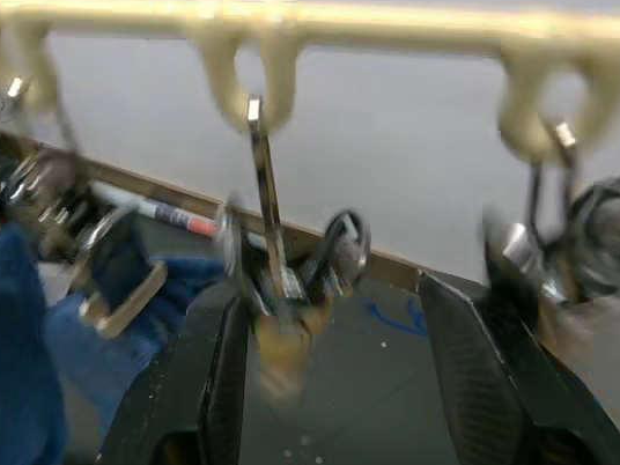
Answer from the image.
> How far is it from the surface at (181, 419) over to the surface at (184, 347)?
Close to 1.4 centimeters.
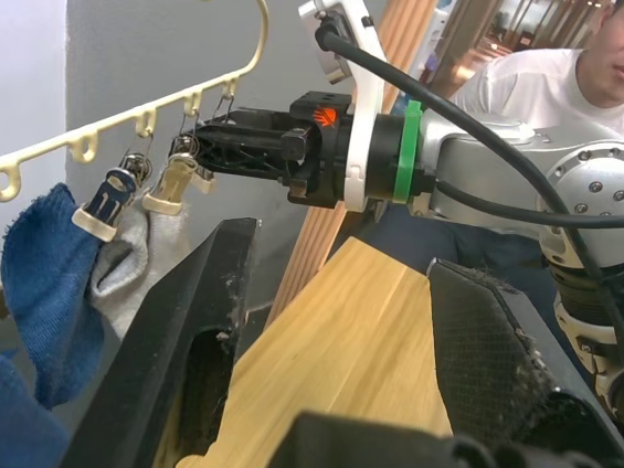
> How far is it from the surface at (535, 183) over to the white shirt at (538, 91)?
Close to 82.5 centimeters.
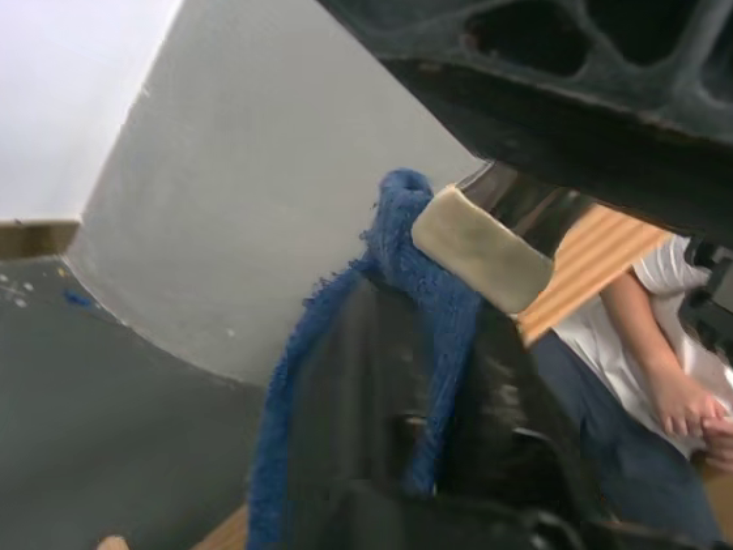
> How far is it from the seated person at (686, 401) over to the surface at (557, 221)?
Close to 89.6 centimeters.
